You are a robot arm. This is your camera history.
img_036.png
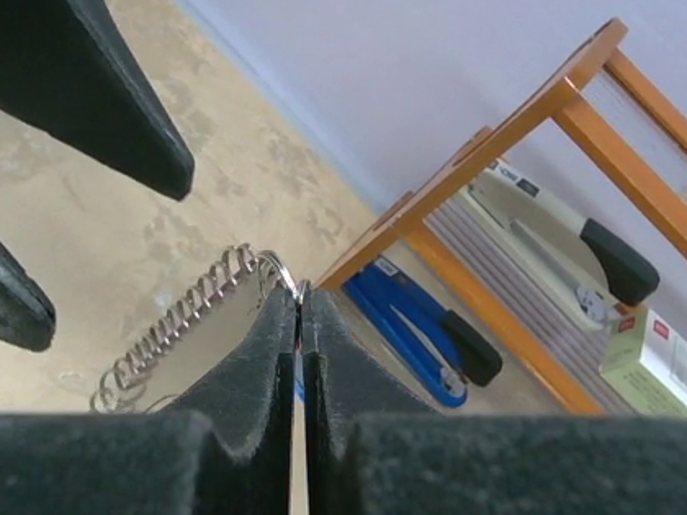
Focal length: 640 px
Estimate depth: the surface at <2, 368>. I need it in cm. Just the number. 40.2
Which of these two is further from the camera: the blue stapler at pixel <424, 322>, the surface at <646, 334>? blue stapler at pixel <424, 322>
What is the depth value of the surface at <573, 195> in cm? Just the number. 56.7
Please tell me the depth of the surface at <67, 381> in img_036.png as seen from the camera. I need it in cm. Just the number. 42.0
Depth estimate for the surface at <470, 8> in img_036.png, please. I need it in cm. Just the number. 53.2
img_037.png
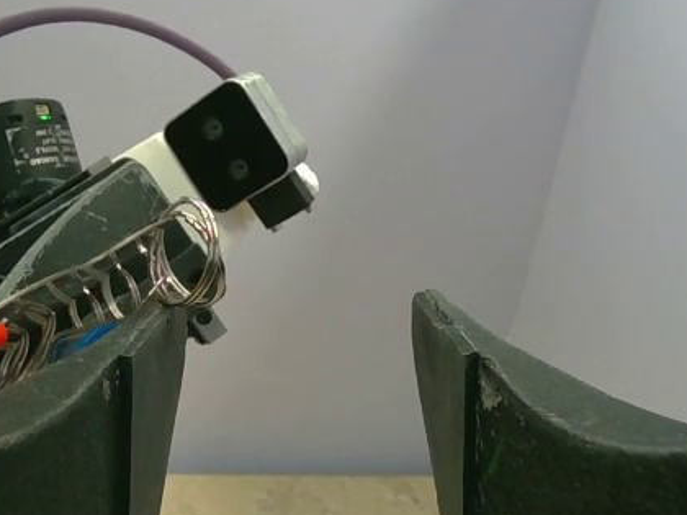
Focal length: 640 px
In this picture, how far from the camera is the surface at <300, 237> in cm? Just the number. 83.1
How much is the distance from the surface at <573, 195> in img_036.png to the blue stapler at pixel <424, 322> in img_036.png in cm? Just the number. 17.1
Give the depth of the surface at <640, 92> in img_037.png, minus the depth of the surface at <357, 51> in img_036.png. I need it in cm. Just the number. 16.2
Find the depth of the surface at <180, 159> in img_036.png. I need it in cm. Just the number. 15.3
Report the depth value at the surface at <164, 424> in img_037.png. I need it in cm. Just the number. 12.3
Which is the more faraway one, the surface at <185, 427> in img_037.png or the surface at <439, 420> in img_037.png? surface at <185, 427> in img_037.png
